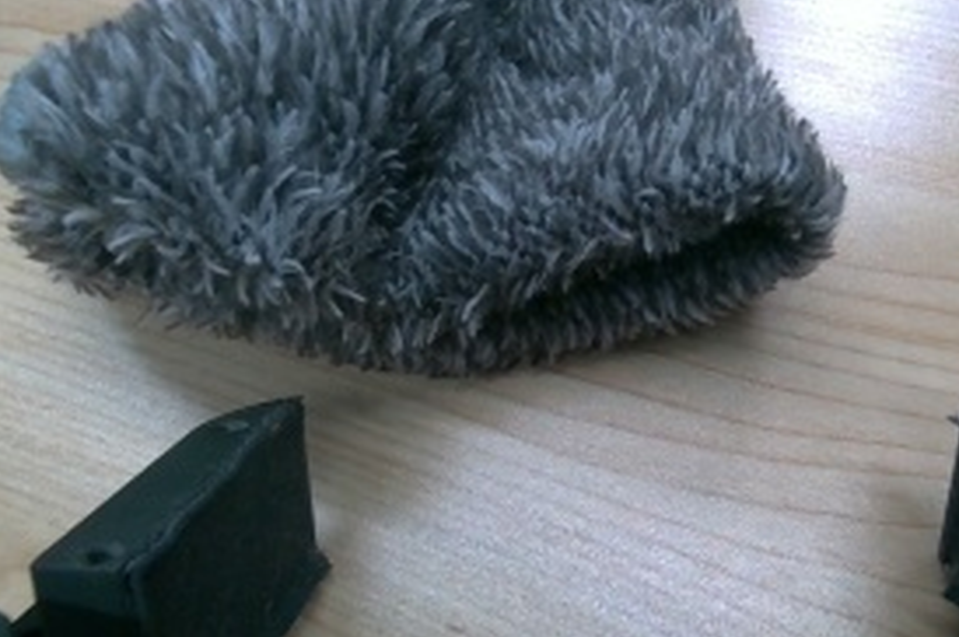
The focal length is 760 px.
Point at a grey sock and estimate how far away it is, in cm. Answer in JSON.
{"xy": [421, 166], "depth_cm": 10.1}
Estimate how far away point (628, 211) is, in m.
0.092
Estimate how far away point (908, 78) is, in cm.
14.2
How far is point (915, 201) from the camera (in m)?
0.129
